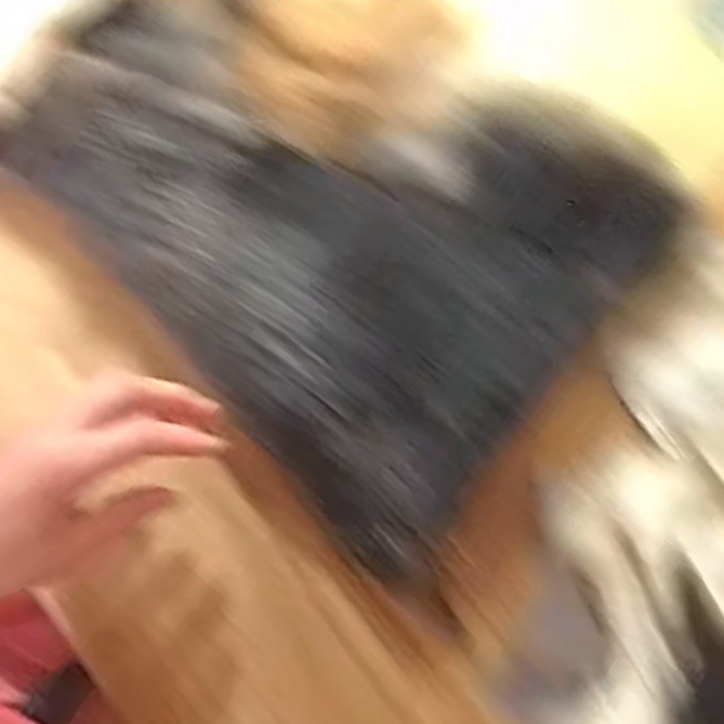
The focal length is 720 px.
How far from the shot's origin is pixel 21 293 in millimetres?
514

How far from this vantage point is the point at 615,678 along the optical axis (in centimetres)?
44.7

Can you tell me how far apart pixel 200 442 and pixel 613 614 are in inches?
10.32

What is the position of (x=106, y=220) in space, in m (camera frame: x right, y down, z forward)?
(-0.170, -0.095, 0.462)

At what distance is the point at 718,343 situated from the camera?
0.473m

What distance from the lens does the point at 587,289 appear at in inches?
17.90

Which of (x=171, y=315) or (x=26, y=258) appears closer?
(x=171, y=315)

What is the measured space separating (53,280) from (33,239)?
3.3 centimetres

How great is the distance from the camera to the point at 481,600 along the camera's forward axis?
1.559ft

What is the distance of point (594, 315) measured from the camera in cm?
46.4

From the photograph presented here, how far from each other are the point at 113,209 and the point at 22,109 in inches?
4.08

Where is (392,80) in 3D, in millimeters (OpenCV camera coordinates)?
(21, -199, 481)

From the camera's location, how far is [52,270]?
51.2 cm

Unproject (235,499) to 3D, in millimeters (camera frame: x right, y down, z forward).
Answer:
(-80, 82, 463)

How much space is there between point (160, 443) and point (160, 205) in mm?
165

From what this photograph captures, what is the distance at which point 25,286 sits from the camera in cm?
51.3

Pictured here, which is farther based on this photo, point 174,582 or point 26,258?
point 26,258

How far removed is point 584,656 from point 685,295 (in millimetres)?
232

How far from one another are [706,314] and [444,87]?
23.1cm

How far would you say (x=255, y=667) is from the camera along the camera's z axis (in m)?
0.455

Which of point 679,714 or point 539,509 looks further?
point 539,509
